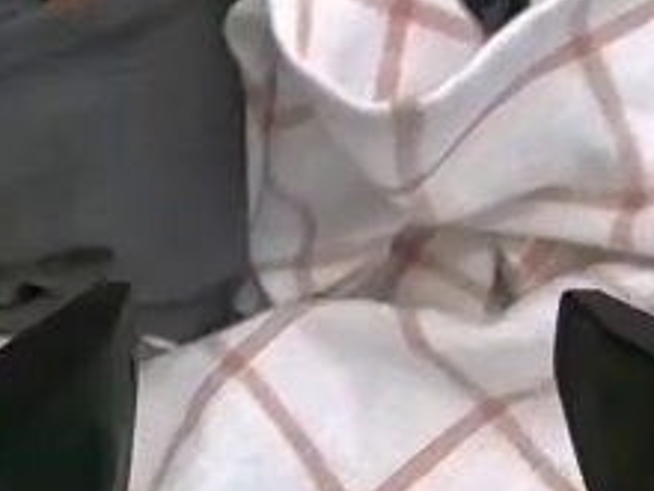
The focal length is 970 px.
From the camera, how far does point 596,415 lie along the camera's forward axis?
0.324 ft

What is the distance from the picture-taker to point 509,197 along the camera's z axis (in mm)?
294

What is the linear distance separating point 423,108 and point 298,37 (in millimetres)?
39

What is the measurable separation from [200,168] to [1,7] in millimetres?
84

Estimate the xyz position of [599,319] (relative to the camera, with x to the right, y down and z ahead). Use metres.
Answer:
(0.027, 0.007, 0.098)

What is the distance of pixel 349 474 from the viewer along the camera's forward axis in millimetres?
292

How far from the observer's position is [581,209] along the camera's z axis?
297 mm

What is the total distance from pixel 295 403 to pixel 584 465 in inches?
7.75

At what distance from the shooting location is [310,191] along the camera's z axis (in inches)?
11.99

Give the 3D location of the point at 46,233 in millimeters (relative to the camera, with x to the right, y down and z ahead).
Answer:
(-81, -4, 273)

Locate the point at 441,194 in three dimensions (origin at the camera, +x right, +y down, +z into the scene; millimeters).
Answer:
(33, -15, 283)

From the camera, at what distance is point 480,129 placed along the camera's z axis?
277 millimetres

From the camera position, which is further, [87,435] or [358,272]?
[358,272]

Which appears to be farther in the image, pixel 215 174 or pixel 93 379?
pixel 215 174

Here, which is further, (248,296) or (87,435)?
(248,296)

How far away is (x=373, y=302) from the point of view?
0.315 m

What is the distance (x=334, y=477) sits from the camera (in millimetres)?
291

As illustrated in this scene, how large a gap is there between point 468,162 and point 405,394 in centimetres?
7.4

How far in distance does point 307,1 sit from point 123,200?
7.7cm

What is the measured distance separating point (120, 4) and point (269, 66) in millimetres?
47

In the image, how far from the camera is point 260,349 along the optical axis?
299 millimetres
